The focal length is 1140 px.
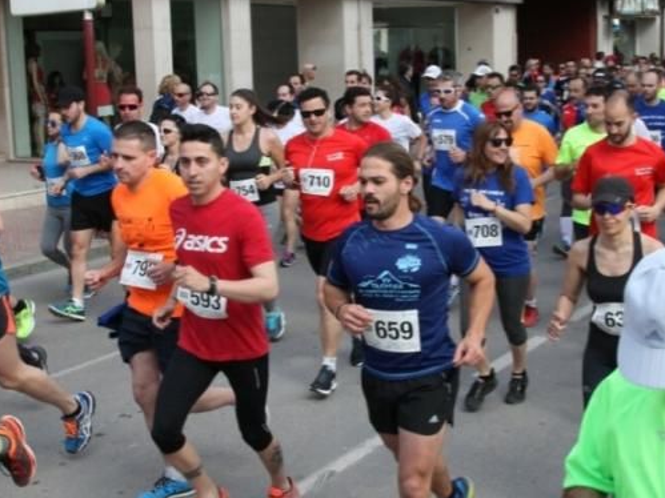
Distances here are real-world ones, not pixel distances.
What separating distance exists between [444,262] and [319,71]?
19852 millimetres

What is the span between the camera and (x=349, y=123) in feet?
27.4

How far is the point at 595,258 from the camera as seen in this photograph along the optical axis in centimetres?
563

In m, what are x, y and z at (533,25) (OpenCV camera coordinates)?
(6.44, -7.18, 37.07)

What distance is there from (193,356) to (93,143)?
5154 mm

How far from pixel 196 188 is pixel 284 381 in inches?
116

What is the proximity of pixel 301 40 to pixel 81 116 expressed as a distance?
48.2ft

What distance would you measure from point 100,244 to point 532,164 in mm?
5947

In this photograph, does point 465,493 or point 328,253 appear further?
point 328,253

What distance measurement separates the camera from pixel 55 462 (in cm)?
611

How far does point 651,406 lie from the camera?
2464mm

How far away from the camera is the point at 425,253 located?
4.45m

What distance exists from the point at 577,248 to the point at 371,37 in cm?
1941

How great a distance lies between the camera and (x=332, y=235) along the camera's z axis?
25.8 ft

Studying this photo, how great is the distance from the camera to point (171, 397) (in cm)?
491

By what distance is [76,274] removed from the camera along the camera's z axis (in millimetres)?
9868

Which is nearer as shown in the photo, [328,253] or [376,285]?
[376,285]

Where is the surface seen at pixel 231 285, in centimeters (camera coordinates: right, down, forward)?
(-42, 15, 470)

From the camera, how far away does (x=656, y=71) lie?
11832mm

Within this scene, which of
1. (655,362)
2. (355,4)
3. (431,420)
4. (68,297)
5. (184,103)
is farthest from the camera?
(355,4)

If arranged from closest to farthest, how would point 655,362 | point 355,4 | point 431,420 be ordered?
point 655,362 → point 431,420 → point 355,4

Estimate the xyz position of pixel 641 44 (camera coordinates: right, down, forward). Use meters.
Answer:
(10.94, -7.27, 41.23)

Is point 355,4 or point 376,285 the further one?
point 355,4
